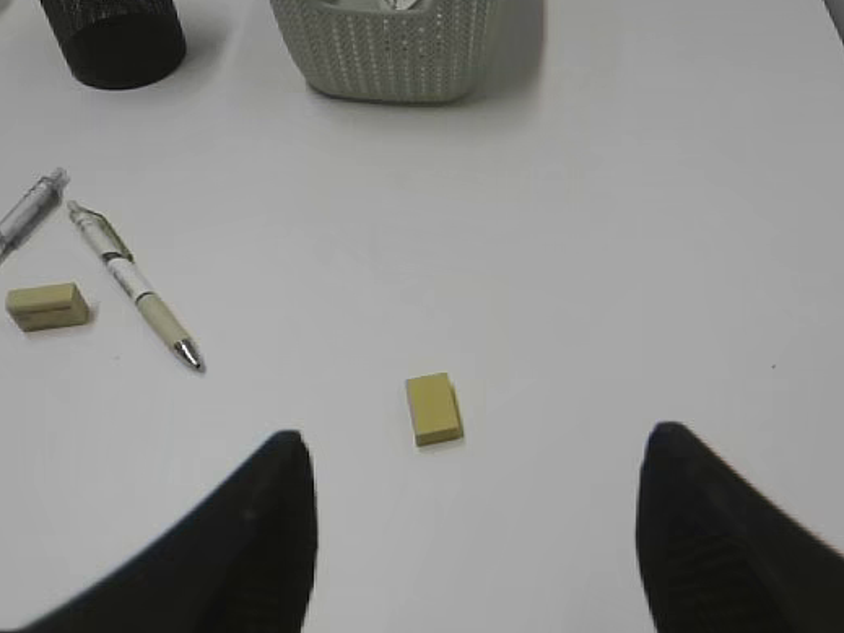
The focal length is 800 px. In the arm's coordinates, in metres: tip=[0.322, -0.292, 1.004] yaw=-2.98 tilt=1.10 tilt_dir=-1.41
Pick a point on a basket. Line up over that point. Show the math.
Basket: at (397, 36)
Spot straight below the gripper: below the picture
Error right in the picture ≈ -0.042 m
Error up in the picture ≈ 0.376 m
Picture right, in the arm's axes = (cos(yaw), sin(yaw)) = (cos(-2.98), sin(-2.98)) = (-0.987, -0.161)
Picture up, in the arm's axes = (-sin(yaw), cos(yaw)) = (0.161, -0.987)
Move = error right * picture right + error up * picture up = -0.042 * (-0.987, -0.161) + 0.376 * (0.161, -0.987) = (0.102, -0.364) m
Target = tip + move = (0.322, -0.292) + (0.102, -0.364) = (0.424, -0.656) m
Distance to move = sqrt(0.102^2 + (-0.364)^2) = 0.378 m
Lined up already (within 0.02 m)? 0.378 >= 0.02, so no
